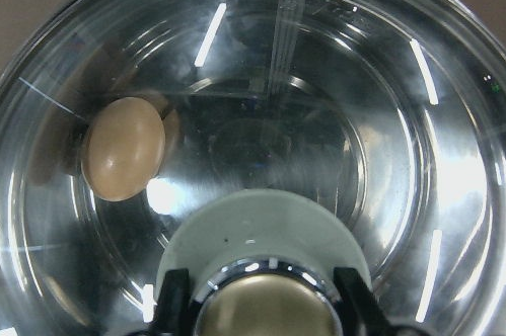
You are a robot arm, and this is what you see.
To pick up the tan egg at 125,138, how wide is it across in cm? A rough figure will do.
Answer: about 4 cm
So how far away from us is the lid at 361,105 in this picture in cm? A rough figure will do.
Answer: about 27 cm
Depth to the tan egg at 125,138, please. I need it in cm. A rough figure will do.
Answer: about 25 cm
